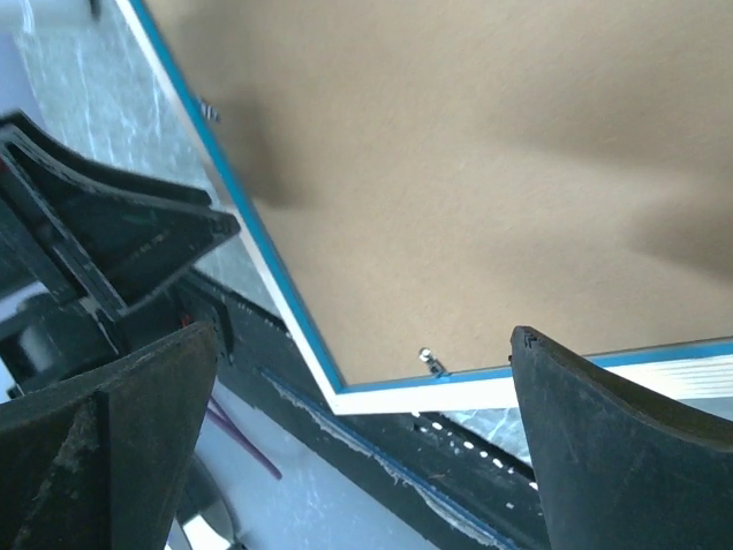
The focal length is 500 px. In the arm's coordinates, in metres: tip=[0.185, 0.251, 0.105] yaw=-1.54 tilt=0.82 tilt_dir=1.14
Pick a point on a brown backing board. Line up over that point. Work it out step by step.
Brown backing board: at (560, 164)
Where the gripper would land: (524, 232)
Error right in the picture ≈ 0.010 m
Error up in the picture ≈ 0.032 m
Picture right, in the arm's axes = (cos(yaw), sin(yaw)) = (cos(-1.54), sin(-1.54)) = (0.031, -1.000)
Picture up, in the arm's axes = (-sin(yaw), cos(yaw)) = (1.000, 0.031)
Move = error right × picture right + error up × picture up = 0.010 × (0.031, -1.000) + 0.032 × (1.000, 0.031) = (0.032, -0.009) m
Target = tip + move = (0.185, 0.251) + (0.032, -0.009) = (0.217, 0.242) m
Length of the move = √(0.032² + (-0.009)²) = 0.033 m
Lined up to begin with (within 0.02 m)? 0.033 ≥ 0.02, so no
